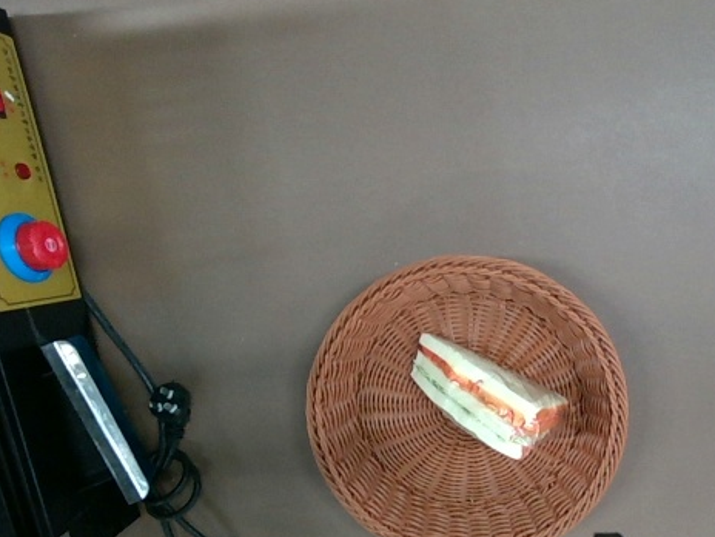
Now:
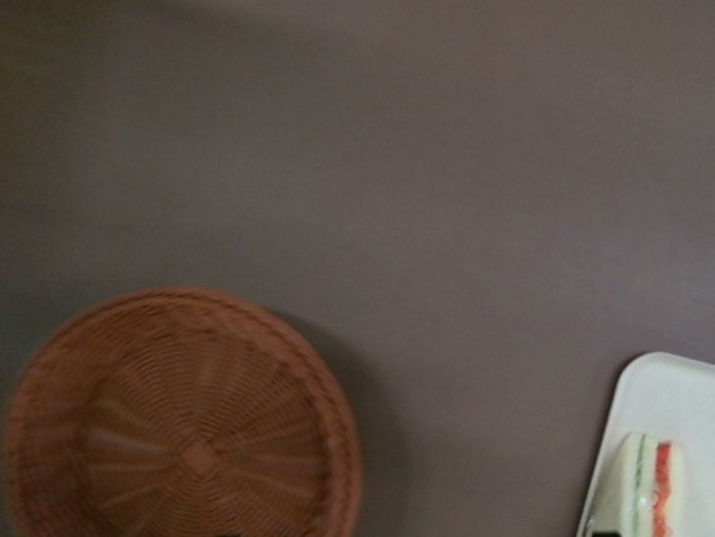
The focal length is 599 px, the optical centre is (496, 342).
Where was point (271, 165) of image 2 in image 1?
[429, 132]
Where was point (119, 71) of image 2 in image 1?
[264, 101]
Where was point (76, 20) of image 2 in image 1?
[210, 71]
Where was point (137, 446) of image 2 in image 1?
[409, 417]
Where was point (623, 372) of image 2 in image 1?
out of view
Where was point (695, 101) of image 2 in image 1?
out of view
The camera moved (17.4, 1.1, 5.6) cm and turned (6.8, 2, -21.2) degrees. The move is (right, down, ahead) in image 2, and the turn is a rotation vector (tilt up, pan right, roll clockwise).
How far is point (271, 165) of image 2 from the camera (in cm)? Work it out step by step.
Same point in image 1: (429, 132)
Lens distortion: small
Without the rotation = (429, 132) rotated by (-6.8, -2, 21.2) degrees = (476, 194)
Disparity in x = 476 - 271 = 205 px
Pixels from centre = 476 - 496 = -20 px
Depth = (focal length × move right - pixels from centre × move ahead) / disparity = (599 × 17.4 - (-20) × 5.6) / 205 = (10422.6 - (-112)) / 205 = 10534.6 / 205 = 51.4 cm
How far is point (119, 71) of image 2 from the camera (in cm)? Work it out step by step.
Same point in image 1: (264, 101)
Lens distortion: small
Without the rotation = (264, 101) rotated by (-6.8, -2, 21.2) degrees = (339, 109)
Disparity in x = 339 - 119 = 220 px
Pixels from centre = 339 - 496 = -157 px
Depth = (focal length × move right - pixels from centre × move ahead) / disparity = (599 × 17.4 - (-157) × 5.6) / 220 = (10422.6 - (-879.2)) / 220 = 11301.8 / 220 = 51.4 cm
